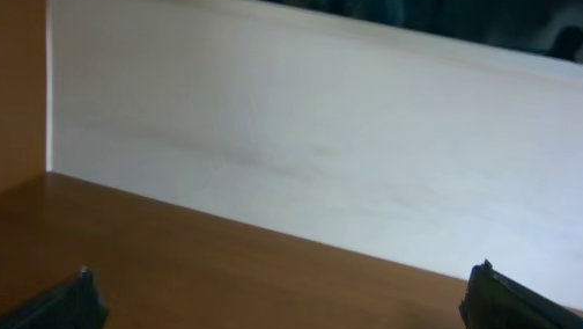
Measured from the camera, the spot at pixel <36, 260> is 49.0 centimeters away.
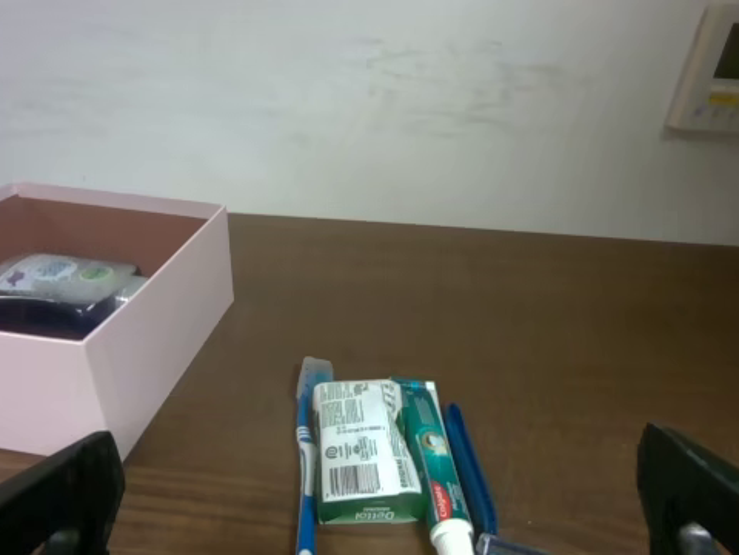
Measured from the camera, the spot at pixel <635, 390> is 38.0 centimeters away.
